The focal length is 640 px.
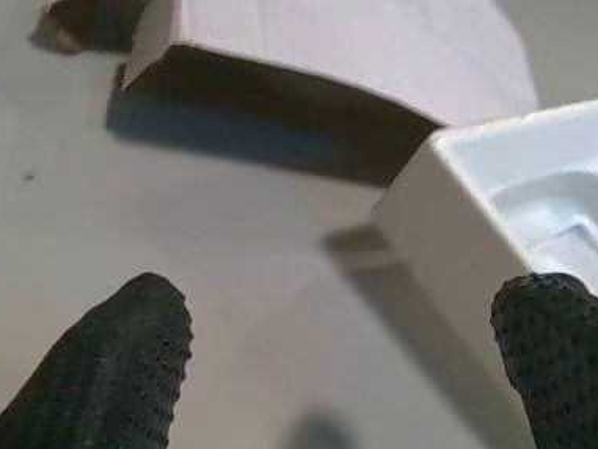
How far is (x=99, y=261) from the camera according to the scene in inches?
5.59

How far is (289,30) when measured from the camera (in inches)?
7.31

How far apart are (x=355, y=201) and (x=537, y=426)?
112 millimetres

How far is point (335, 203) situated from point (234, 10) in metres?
0.062

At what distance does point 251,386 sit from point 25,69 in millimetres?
120

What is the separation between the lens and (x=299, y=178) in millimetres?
191

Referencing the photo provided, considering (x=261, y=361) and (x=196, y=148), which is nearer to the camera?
(x=261, y=361)

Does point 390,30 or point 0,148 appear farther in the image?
point 390,30

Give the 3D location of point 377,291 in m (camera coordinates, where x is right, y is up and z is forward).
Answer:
(0.021, -0.018, 0.165)

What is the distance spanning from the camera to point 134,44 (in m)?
0.194

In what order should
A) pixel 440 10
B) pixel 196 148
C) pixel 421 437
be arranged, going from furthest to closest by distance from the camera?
pixel 440 10, pixel 196 148, pixel 421 437

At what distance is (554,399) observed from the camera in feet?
0.271

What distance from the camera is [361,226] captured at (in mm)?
184

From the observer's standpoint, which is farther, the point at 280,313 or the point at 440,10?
the point at 440,10

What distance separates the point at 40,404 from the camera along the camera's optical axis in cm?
6.6

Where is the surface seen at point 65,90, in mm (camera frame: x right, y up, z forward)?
(-69, 39, 184)

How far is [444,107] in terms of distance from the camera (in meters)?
0.199

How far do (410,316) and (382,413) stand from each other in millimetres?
33

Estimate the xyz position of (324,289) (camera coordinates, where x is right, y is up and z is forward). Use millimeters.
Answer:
(6, -17, 159)

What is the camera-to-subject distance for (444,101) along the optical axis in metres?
0.202

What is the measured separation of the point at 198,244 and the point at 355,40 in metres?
0.087

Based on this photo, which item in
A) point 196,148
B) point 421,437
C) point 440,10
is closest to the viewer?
point 421,437

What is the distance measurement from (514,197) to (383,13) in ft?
0.262
